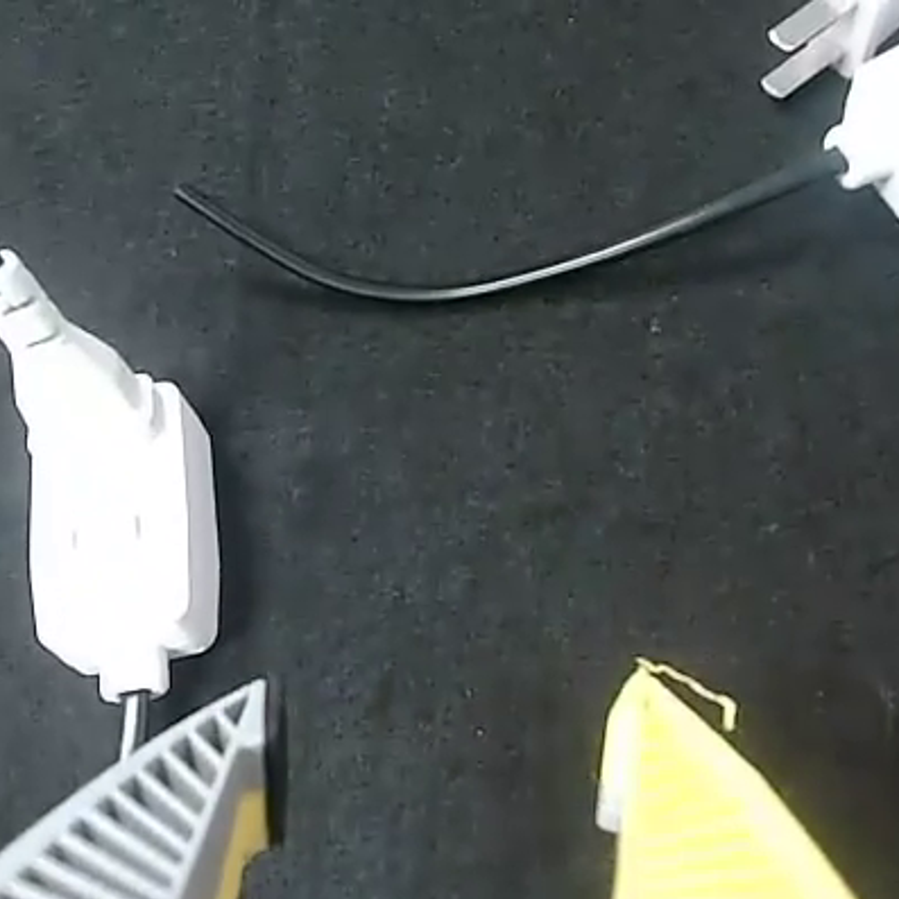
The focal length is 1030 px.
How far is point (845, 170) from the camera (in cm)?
18.2
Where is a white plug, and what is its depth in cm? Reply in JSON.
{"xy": [121, 485], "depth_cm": 17.4}
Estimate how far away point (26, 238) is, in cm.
23.3
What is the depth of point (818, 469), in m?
0.170
